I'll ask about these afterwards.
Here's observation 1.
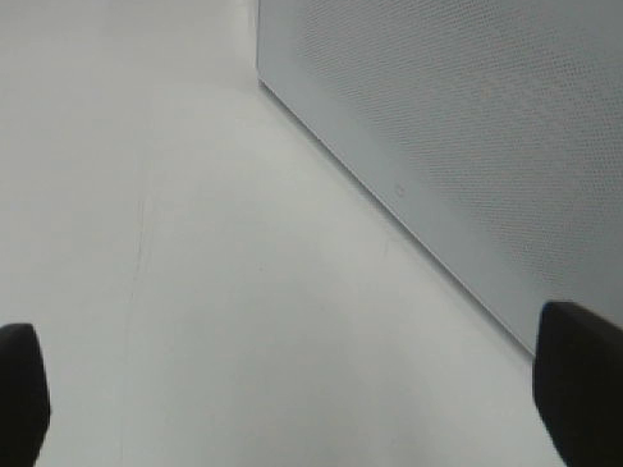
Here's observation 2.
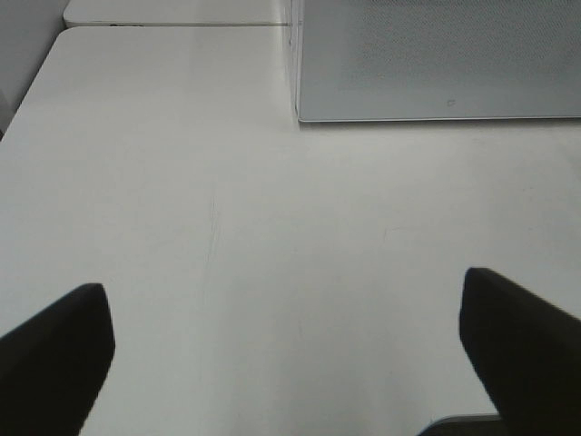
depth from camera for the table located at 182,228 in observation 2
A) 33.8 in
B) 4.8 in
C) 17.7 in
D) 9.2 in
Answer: C
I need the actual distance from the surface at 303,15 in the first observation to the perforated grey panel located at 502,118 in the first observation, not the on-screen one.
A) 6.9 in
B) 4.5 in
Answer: A
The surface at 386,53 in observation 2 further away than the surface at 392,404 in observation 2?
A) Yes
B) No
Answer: A
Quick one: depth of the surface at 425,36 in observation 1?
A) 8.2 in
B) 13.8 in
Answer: B
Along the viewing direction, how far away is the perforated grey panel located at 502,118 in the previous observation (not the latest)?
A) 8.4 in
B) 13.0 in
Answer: B
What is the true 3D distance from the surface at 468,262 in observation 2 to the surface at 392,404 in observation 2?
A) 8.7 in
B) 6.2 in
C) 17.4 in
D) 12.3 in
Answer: B
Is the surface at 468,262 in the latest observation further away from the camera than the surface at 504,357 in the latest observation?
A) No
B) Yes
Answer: B
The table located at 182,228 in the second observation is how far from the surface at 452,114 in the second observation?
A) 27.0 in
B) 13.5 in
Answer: B
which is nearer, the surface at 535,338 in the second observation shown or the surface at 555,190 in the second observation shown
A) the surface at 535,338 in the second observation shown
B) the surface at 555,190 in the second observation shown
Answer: A
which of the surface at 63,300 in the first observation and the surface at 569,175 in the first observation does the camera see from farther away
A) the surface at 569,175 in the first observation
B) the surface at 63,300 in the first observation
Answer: B
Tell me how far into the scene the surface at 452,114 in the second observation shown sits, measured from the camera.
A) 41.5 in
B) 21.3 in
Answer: B
